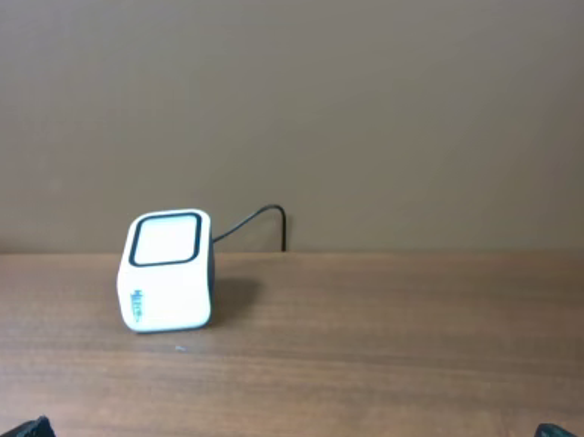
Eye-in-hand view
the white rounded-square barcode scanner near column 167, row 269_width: 93 mm.
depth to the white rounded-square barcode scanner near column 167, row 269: 483 mm.
